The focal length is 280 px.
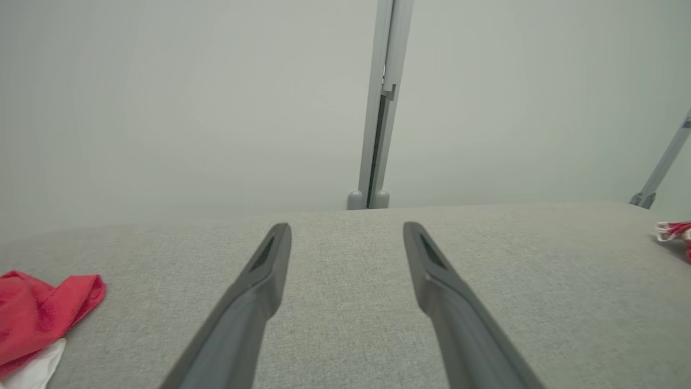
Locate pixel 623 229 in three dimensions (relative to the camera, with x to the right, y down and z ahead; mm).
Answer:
(431, 52, 405)

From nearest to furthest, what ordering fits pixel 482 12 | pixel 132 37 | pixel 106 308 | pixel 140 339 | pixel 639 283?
pixel 140 339 → pixel 106 308 → pixel 639 283 → pixel 132 37 → pixel 482 12

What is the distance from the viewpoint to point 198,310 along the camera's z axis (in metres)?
0.229

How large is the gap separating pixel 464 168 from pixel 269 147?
51.8cm

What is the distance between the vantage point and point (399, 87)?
0.645 meters

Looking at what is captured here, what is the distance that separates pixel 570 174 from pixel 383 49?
2.356 ft

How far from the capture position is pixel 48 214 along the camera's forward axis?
61.9 cm

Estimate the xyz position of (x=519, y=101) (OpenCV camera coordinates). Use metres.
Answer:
(0.442, -0.236, 0.708)

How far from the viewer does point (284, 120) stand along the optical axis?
629mm

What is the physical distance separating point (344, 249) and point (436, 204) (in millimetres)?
565

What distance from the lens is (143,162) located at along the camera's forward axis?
612mm

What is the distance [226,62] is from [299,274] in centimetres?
47.6

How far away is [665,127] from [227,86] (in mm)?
1283

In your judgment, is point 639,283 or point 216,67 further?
point 216,67

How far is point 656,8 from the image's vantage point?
64.6cm

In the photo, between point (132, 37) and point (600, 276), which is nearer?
point (600, 276)

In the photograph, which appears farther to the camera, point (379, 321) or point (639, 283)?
point (639, 283)

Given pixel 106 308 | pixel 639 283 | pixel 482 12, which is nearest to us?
pixel 106 308

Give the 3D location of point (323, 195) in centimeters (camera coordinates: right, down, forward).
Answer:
(-5.4, 0.4, 73.6)

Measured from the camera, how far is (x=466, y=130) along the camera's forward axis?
72.2 centimetres

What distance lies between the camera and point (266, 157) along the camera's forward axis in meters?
0.659

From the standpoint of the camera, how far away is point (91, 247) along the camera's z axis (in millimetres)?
308

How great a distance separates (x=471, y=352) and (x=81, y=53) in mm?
728
